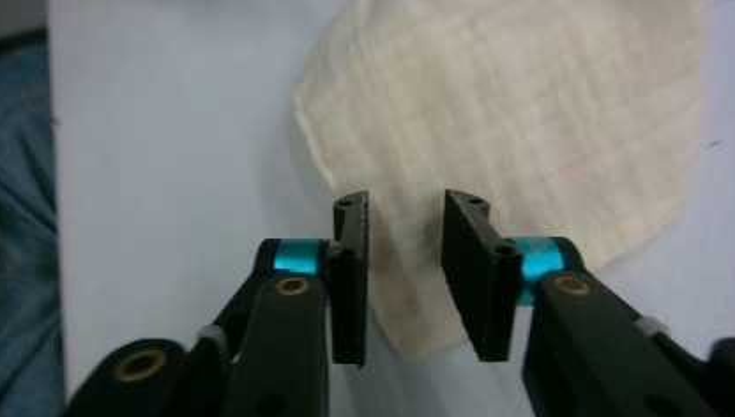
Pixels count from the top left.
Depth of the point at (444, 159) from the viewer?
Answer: 12.4 cm
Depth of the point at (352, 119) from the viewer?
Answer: 14.1 cm
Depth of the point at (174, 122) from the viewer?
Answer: 15.4 cm
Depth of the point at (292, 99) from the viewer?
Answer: 15.5 cm
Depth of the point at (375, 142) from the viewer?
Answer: 13.7 cm
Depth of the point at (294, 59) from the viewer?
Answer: 16.6 cm
